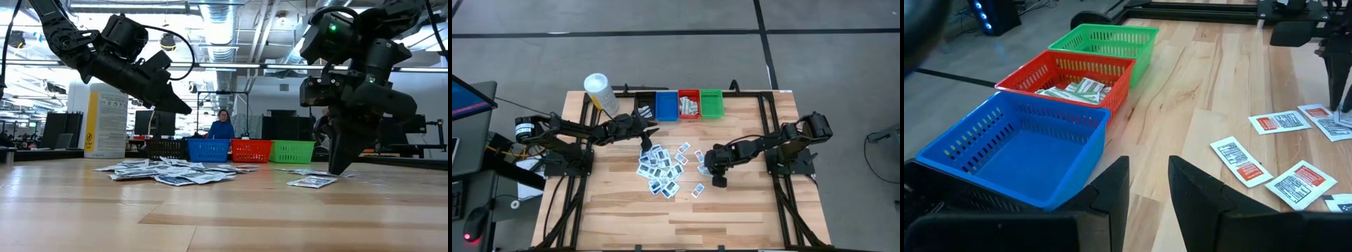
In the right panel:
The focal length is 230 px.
What's the straight-line gap from fingertip to the blue bin at (1016, 151)?
Straight-line range from the fingertips to the blue bin at (1016, 151): 220 millimeters.
How much more forward travel do the fingers need to be level with the green bin at (1107, 42)?
In the pointing direction, the distance still to close between the jaws and the green bin at (1107, 42) is 356 millimeters.
The gripper should point straight at the green bin at (1107, 42). How far must it move in each in-plane direction?
To center the green bin at (1107, 42) on the tool axis, the gripper moves 53 millimeters left and 62 millimeters up.
What's the camera's distance to the red bin at (1068, 82)?
The z-distance from the camera to the red bin at (1068, 82) is 370 millimeters.
